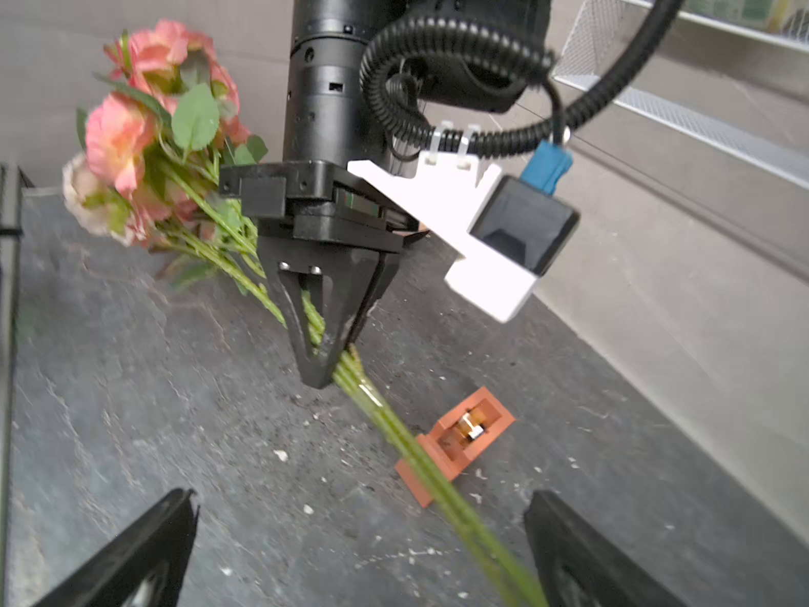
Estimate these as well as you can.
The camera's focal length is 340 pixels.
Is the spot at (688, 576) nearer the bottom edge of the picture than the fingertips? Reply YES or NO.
YES

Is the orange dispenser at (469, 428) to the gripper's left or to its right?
right

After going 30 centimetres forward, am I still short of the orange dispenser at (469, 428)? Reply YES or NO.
NO

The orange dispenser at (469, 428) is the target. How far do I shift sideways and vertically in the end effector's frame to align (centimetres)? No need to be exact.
right by 9 centimetres and down by 15 centimetres

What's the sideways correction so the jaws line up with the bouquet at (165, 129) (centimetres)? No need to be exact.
left by 13 centimetres

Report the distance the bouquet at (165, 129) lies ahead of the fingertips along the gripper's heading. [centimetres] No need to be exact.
about 19 centimetres

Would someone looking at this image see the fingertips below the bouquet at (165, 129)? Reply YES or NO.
YES

